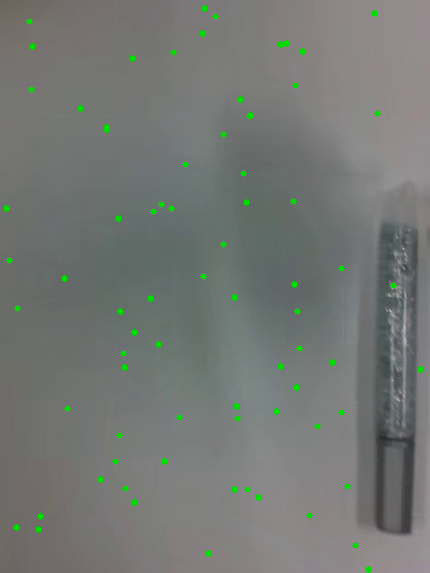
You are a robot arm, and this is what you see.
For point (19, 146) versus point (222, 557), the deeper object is point (19, 146).
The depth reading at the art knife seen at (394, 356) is 199 mm.
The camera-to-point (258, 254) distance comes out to 223 mm.
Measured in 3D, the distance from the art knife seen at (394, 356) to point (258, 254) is 66 mm.
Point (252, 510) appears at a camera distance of 205 mm.
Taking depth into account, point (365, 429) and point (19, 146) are 188 mm apart.
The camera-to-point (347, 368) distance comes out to 212 mm.
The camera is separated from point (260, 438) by 210 mm.
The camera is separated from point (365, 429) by 207 mm.
